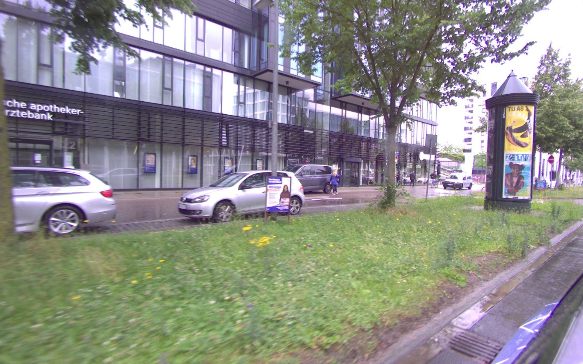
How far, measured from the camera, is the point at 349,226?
7.61 m

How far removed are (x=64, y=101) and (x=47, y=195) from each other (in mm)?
11483

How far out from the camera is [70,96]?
15.2 m

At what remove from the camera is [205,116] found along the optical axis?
65.1 feet

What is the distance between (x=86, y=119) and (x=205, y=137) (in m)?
6.73

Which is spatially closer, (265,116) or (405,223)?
(405,223)

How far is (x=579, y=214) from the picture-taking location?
10235 millimetres

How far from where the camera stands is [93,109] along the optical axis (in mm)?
16073

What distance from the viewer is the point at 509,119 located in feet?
37.4

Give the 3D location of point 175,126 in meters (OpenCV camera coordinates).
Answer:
(-6.98, -3.11, 18.85)

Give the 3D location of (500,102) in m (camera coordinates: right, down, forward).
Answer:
(8.14, -2.80, 11.50)

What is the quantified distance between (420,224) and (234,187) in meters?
5.12

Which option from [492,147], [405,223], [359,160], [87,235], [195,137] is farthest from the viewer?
[359,160]

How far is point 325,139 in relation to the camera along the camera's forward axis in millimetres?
26553

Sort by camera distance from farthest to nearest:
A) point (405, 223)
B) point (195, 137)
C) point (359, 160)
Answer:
1. point (359, 160)
2. point (195, 137)
3. point (405, 223)

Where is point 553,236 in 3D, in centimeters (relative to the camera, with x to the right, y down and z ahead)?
(634, 133, 718)

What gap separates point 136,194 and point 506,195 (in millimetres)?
16620

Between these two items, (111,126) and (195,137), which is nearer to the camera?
(111,126)

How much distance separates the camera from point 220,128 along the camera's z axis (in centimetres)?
2009

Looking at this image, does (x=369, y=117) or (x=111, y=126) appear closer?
(x=369, y=117)

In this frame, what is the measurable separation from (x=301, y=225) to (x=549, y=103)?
72.6 ft

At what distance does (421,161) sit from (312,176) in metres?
25.1

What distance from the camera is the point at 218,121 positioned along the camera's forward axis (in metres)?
20.7
